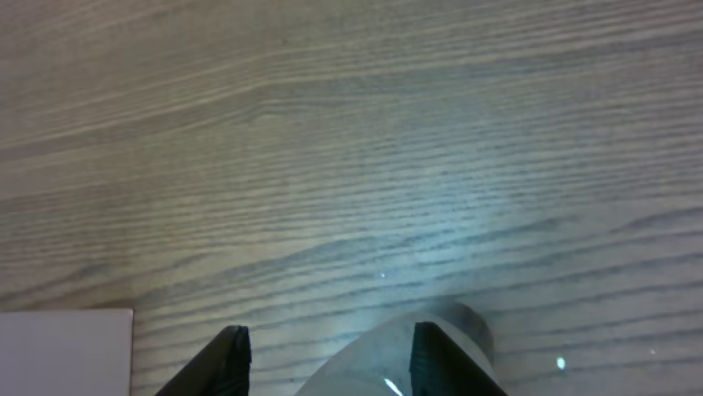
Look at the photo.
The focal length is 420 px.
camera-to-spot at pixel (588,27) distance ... 0.233 m
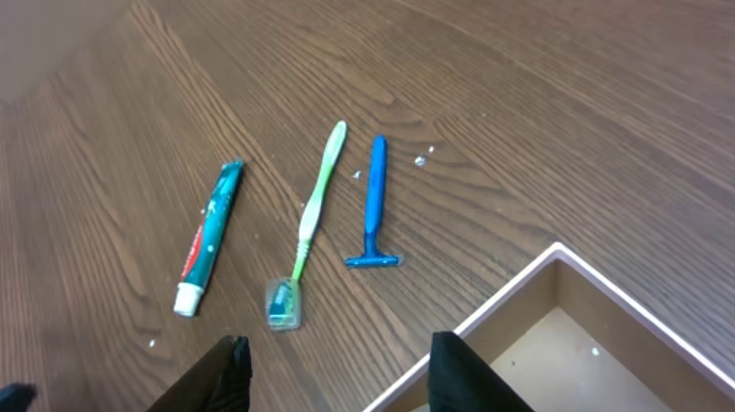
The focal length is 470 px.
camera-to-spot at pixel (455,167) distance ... 0.375 m
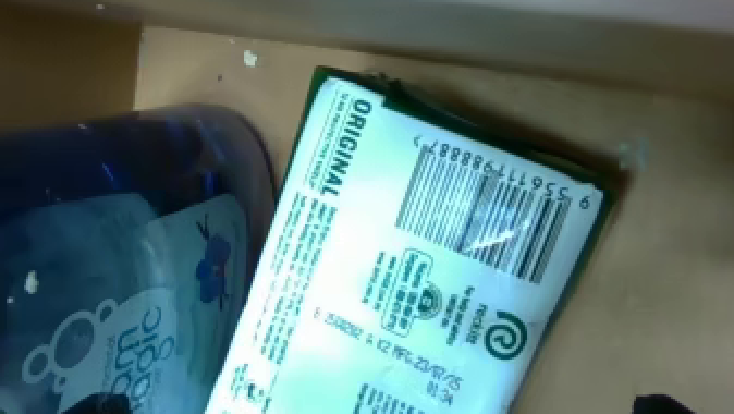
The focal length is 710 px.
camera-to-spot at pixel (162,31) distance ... 0.177 m
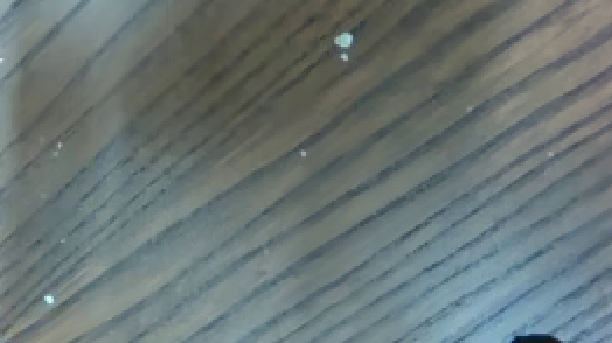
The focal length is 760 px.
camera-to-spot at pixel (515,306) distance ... 0.217 m
